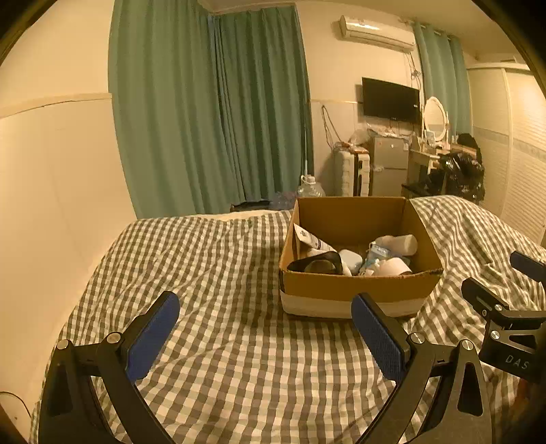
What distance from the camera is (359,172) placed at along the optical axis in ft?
5.614

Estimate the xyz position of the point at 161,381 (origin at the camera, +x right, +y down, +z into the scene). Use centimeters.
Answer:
(-11.0, 15.7, 16.4)

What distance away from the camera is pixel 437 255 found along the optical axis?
20.8 centimetres

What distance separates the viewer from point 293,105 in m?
1.934

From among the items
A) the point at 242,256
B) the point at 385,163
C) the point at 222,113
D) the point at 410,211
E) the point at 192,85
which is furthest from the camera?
the point at 222,113

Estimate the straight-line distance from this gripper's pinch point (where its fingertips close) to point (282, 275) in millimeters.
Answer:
123

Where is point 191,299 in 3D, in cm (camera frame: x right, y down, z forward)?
(-11.9, 10.6, 31.6)

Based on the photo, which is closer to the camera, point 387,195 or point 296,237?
point 296,237

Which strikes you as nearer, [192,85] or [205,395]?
[205,395]

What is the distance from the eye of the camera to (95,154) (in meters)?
0.512

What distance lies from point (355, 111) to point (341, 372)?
233.9cm

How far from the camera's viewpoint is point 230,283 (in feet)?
1.207

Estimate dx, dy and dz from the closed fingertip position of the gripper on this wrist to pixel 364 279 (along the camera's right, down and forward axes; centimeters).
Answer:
(11.4, 1.7, 8.7)

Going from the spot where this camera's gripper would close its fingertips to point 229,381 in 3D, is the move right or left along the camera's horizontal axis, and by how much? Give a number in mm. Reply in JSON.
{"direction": "left", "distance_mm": 39}

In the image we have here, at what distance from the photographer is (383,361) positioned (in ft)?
0.217

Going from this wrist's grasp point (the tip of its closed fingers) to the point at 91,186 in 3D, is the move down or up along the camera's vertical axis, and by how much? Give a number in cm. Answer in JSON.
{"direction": "up", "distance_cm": 19.4}

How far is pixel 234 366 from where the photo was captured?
0.688 feet

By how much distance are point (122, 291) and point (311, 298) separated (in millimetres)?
330

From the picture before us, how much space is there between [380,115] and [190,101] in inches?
73.86

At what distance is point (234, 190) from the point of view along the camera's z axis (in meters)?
2.307

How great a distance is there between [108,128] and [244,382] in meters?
0.882

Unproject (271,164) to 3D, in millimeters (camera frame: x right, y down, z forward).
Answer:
(81, -773, 2265)

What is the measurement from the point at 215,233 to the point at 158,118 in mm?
898

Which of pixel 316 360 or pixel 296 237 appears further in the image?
pixel 296 237

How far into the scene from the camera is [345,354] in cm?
23.5

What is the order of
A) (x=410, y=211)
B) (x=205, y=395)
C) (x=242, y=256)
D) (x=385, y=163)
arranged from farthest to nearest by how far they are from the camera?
(x=385, y=163)
(x=242, y=256)
(x=410, y=211)
(x=205, y=395)

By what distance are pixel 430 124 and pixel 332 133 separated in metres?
1.247
